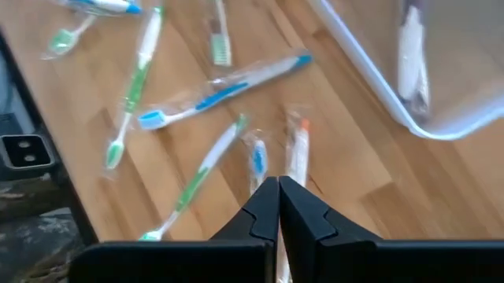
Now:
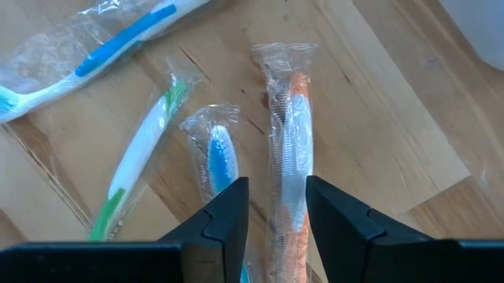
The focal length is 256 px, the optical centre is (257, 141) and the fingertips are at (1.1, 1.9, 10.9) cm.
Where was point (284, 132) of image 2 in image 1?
[293, 146]
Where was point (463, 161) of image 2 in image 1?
[388, 172]
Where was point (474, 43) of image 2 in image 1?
[391, 111]
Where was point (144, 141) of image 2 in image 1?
[221, 145]
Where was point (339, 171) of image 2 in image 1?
[320, 171]
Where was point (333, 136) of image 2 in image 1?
[319, 151]
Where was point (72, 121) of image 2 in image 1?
[187, 131]
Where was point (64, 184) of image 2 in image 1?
[175, 163]
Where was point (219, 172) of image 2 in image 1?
[257, 163]
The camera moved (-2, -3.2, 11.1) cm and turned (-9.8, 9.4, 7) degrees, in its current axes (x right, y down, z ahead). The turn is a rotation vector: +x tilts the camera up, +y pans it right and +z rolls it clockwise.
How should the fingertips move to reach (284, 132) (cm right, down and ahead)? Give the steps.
Match in image 1: (293, 146)
Lens distortion: small
Without the rotation = (293, 146) rotated by (9.8, -9.4, -7) degrees = (249, 100)
Parallax in x = 249 − 284 = -35 px
Pixels from centre = 249 − 257 = -8 px
Depth = (focal length × move right − pixels from centre × move ahead) / parallax = (256 × (-2) − (-8) × 11.1) / (-35) = (-512 − (-88.8)) / (-35) = -423.2 / (-35) = 12.1 cm
Right of the camera = (x − centre x) × depth / focal length = (284 − 257) × 12.1 / 256 = 1.3 cm
Down from the camera = (y − centre y) × depth / focal length = (132 − 141) × 12.1 / 256 = -0.4 cm
Offset = (right, down, depth) − fingertips = (1.3, -0.4, 12.1) − (1.1, 1.9, 10.9) = (0.2, -2.3, 1.2) cm
If I closed now, would that point be between the fingertips? no
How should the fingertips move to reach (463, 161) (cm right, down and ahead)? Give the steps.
Match in image 1: (388, 172)
Lens distortion: small
Without the rotation = (388, 172) rotated by (9.8, -9.4, -7) degrees = (339, 115)
Parallax in x = 339 − 463 = -124 px
Pixels from centre = 339 − 257 = 82 px
Depth = (focal length × move right − pixels from centre × move ahead) / parallax = (256 × (-2) − 82 × 11.1) / (-124) = (-512 − 910.2) / (-124) = -1422.2 / (-124) = 11.5 cm
Right of the camera = (x − centre x) × depth / focal length = (463 − 257) × 11.5 / 256 = 9.3 cm
Down from the camera = (y − centre y) × depth / focal length = (161 − 141) × 11.5 / 256 = 0.9 cm
Offset = (right, down, depth) − fingertips = (9.3, 0.9, 11.5) − (1.1, 1.9, 10.9) = (8.2, -1.0, 0.6) cm
If I closed now, would that point be between the fingertips? no
